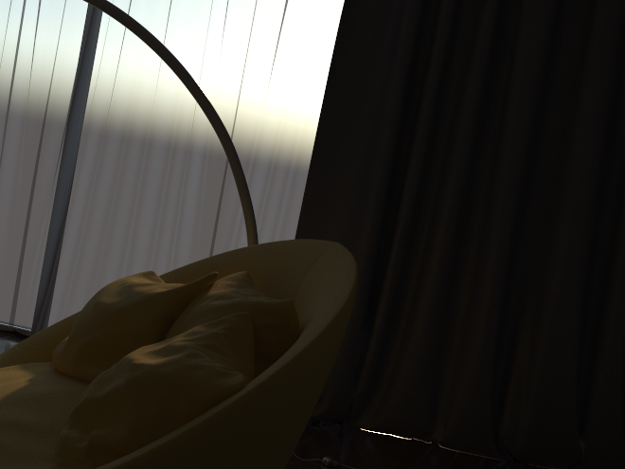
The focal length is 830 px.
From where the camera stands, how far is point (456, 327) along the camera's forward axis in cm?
405

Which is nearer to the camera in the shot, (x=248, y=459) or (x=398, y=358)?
(x=248, y=459)

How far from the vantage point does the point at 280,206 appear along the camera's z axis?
4560mm

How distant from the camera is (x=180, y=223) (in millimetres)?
4622

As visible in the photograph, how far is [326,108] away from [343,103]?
0.29 ft

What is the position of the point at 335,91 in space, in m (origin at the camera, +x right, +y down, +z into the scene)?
(0.12, -0.70, 4.06)

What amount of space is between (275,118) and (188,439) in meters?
2.89

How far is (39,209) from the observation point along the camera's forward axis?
4.90 m

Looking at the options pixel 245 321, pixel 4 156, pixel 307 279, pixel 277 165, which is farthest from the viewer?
pixel 4 156

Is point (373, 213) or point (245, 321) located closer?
point (245, 321)

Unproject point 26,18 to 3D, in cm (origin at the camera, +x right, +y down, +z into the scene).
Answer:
(-158, -120, 484)

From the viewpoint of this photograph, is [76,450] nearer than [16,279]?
Yes

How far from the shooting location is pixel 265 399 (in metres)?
1.92

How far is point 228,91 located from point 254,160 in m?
0.43

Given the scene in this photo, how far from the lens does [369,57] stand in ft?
13.3

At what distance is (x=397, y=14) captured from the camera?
13.1 feet

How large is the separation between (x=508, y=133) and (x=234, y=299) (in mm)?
1882

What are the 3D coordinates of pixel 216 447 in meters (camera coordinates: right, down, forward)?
(-0.21, 0.47, 1.87)

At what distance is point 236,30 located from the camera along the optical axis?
4589 millimetres

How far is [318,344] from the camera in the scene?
2036 millimetres

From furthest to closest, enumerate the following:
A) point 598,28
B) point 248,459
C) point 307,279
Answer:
1. point 598,28
2. point 307,279
3. point 248,459

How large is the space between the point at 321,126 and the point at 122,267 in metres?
1.50

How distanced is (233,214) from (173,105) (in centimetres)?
69
